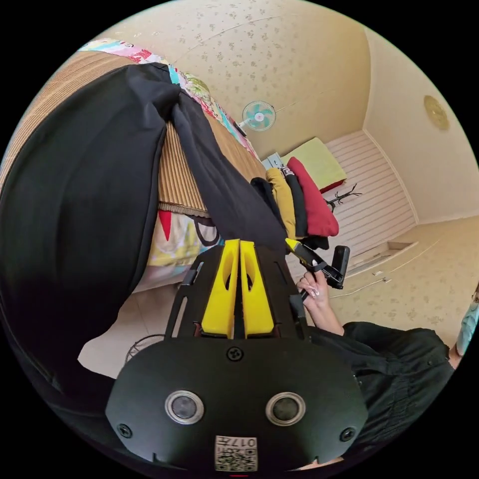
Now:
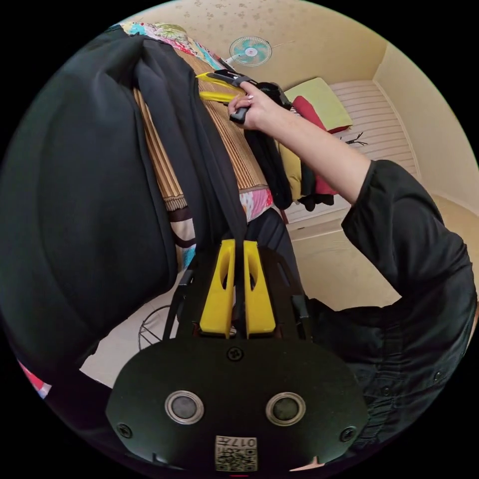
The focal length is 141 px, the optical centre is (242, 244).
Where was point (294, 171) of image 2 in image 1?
[289, 217]
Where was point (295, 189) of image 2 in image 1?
[290, 231]
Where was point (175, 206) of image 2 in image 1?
[202, 215]
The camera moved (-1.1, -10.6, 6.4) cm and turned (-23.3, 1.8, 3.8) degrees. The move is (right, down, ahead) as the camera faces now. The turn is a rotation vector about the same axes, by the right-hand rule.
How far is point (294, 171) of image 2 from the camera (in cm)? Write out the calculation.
In image 1: (289, 217)
Lens distortion: too large to triangulate
Depth ≈ 45.4 cm
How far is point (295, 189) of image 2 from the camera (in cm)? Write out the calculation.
In image 1: (290, 231)
Lens distortion: too large to triangulate
Depth ≈ 48.7 cm
